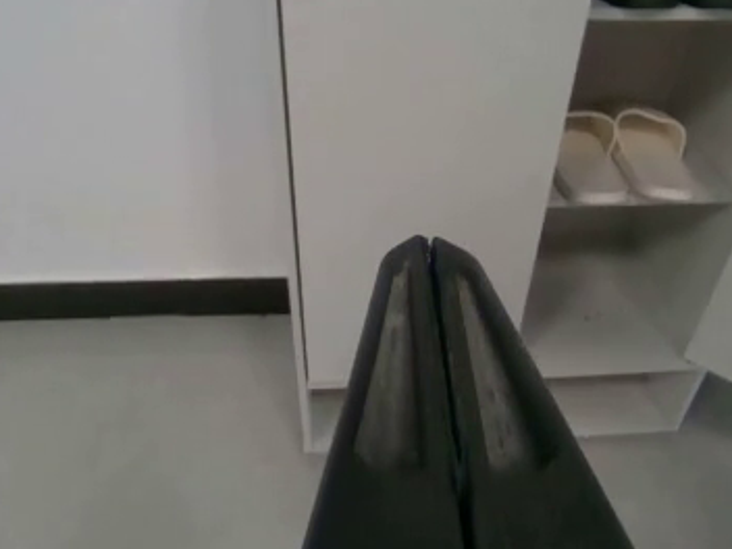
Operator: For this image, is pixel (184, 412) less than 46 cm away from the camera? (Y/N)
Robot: N
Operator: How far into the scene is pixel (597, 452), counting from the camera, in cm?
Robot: Pixel (597, 452) sits about 84.0 cm away.
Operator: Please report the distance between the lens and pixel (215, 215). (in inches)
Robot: That's 36.3 in.
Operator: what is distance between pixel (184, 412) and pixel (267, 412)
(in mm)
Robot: Roughly 109 mm in a straight line.
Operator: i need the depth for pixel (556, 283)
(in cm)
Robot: Pixel (556, 283) sits about 88.3 cm away.
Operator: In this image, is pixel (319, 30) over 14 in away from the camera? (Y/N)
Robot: Y
